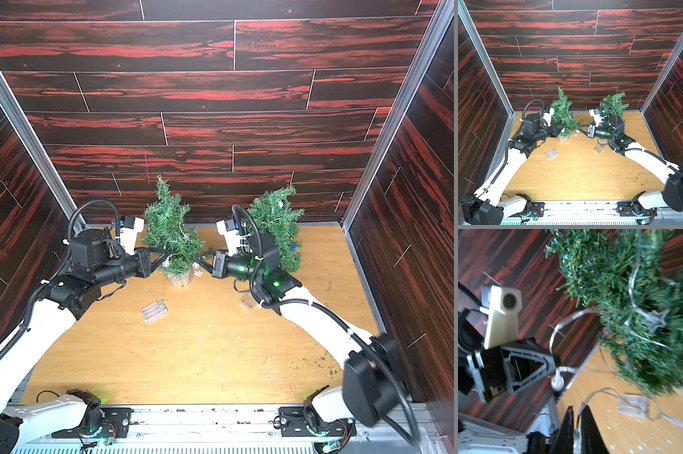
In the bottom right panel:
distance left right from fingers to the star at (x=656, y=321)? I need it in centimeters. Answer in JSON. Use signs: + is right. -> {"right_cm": 9.9}
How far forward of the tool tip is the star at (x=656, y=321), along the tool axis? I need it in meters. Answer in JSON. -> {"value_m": 0.088}
